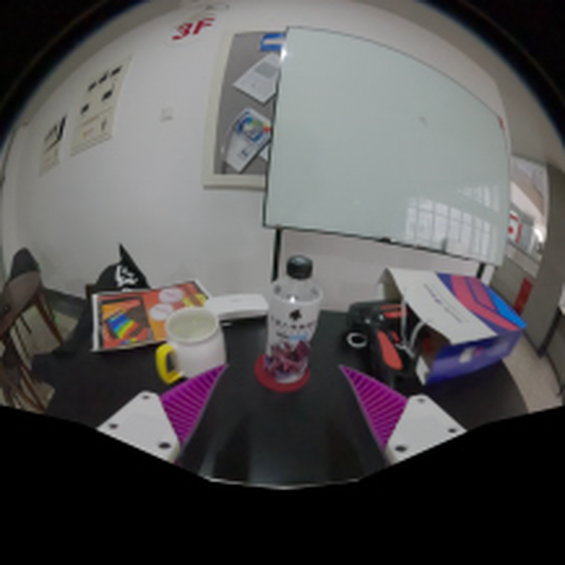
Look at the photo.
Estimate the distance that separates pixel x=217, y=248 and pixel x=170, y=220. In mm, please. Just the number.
331

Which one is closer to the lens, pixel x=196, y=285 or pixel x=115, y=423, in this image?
pixel x=115, y=423

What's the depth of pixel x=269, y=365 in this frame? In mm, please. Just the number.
320

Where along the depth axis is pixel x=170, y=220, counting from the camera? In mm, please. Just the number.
1155

